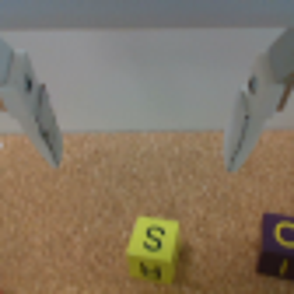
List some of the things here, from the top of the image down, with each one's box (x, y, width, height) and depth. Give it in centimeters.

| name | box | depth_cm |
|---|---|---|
| dark purple letter cube | [259, 214, 35, 66] | 27.9 |
| yellow letter cube | [126, 217, 52, 67] | 27.0 |

